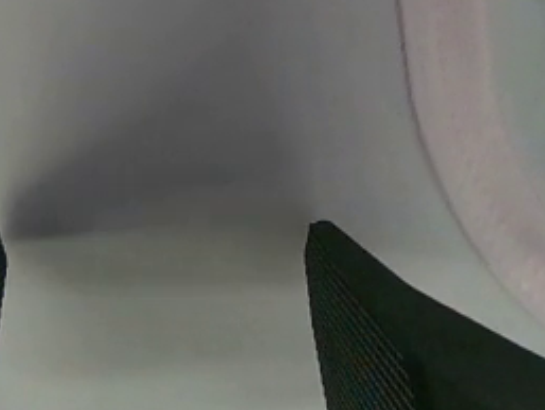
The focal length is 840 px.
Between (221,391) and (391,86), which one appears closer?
(391,86)

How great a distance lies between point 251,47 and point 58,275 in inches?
2.30

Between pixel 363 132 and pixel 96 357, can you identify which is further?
pixel 96 357

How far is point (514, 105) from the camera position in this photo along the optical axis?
14.4 cm

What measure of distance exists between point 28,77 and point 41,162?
1.6cm

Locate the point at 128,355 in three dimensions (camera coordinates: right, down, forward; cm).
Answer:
(-2.9, 3.0, 16.9)

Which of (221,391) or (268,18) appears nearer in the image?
(268,18)

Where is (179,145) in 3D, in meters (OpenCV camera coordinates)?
(-0.016, -0.010, 0.146)

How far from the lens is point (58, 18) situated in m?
0.131

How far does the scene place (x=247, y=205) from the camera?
0.501ft

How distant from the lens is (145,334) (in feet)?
0.547

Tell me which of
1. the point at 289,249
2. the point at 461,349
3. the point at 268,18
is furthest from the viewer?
the point at 289,249

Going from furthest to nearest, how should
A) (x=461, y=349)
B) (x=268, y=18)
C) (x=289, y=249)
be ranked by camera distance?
(x=289, y=249), (x=268, y=18), (x=461, y=349)

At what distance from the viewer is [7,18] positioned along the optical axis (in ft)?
0.429

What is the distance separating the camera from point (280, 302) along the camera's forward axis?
0.165m

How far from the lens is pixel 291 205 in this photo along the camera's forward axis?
0.153m

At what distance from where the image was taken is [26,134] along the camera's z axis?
0.142 metres

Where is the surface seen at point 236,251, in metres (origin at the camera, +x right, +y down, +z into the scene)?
(-0.007, 0.008, 0.158)

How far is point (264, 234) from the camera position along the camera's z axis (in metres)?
0.156

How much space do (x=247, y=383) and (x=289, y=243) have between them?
0.115 ft

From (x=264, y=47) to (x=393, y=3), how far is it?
22 millimetres
